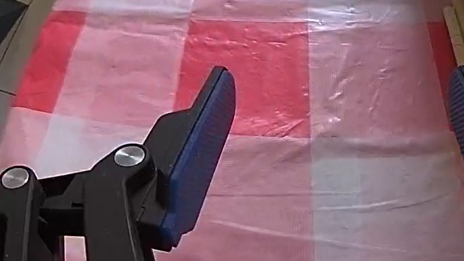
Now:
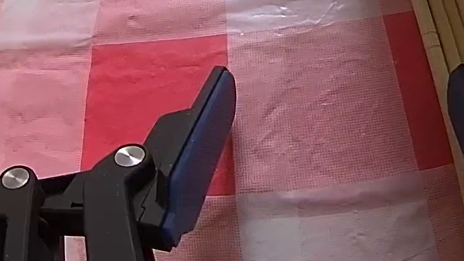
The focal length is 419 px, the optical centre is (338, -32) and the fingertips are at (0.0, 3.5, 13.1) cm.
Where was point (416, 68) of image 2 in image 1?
[446, 61]
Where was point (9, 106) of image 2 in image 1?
[104, 58]
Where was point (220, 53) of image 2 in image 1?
[302, 35]
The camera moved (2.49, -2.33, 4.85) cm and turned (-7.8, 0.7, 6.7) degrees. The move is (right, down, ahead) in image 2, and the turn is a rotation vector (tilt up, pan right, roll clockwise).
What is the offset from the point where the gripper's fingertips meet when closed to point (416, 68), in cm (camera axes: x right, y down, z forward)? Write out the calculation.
In image 1: (446, 61)
Lens distortion: small
Without the rotation = (446, 61) rotated by (7.8, -0.7, -6.7) degrees = (445, -10)
Parallax in y = -10 - 68 = -78 px
Pixels from centre = -10 - (-32) = 22 px
Depth = (focal length * move down - pixels from centre * move ahead) / parallax = (419 * (-2.33) - 22 * 4.85) / (-78) = (-976.27 - 106.7) / (-78) = -1082.97 / (-78) = 13.9 cm
Right of the camera = (x - centre x) * depth / focal length = (416 - 338) * 13.9 / 419 = 2.6 cm
Down from the camera = (y - centre y) * depth / focal length = (68 - (-32)) * 13.9 / 419 = 3.3 cm
Offset = (right, down, depth) - fingertips = (2.6, 3.3, 13.9) - (0.0, 3.5, 13.1) = (2.6, -0.2, 0.8) cm
Between the fingers? maybe
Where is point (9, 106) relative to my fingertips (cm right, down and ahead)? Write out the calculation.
In image 1: (104, 58)
Lens distortion: too large to triangulate
Depth ≈ 11.9 cm
Right of the camera ≈ -12.9 cm
Down from the camera ≈ 5.4 cm
Offset = (right, down, depth) - fingertips = (-12.9, 5.4, 11.9) - (0.0, 3.5, 13.1) = (-12.9, 1.9, -1.2) cm
Between the fingers? no
